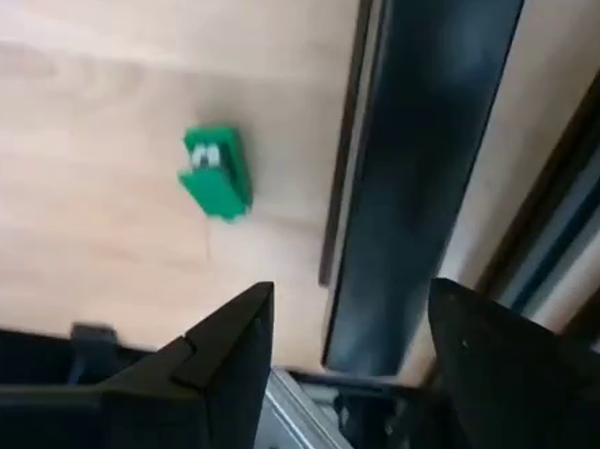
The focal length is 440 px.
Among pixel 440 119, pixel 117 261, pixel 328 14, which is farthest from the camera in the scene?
pixel 117 261

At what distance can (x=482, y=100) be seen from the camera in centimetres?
11.1

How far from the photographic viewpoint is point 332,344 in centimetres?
16.4

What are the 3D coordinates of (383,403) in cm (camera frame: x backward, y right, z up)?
(-27.3, 5.3, -11.3)

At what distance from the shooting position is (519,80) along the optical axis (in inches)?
5.64

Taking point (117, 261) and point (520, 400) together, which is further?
point (117, 261)

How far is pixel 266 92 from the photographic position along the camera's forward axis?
157mm

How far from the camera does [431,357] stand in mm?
260

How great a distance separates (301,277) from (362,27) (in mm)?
128

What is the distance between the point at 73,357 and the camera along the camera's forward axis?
0.298 meters

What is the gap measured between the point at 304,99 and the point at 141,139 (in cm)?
7.0

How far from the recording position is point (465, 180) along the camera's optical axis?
0.125 m

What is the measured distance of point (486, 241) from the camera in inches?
7.64

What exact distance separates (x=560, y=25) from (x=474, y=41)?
48mm

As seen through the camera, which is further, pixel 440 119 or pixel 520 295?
pixel 520 295

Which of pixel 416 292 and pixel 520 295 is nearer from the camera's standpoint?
pixel 416 292

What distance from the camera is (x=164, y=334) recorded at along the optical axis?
11.04 inches

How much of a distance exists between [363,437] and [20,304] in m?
0.227

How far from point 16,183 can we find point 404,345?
0.609 ft

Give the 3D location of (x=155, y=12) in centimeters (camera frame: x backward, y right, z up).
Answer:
(-14.3, -4.7, 6.9)

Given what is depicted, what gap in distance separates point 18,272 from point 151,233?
0.321 feet

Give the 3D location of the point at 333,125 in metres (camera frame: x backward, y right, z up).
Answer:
(-0.163, 0.013, 0.037)

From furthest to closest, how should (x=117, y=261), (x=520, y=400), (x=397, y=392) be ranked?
(x=397, y=392) → (x=117, y=261) → (x=520, y=400)
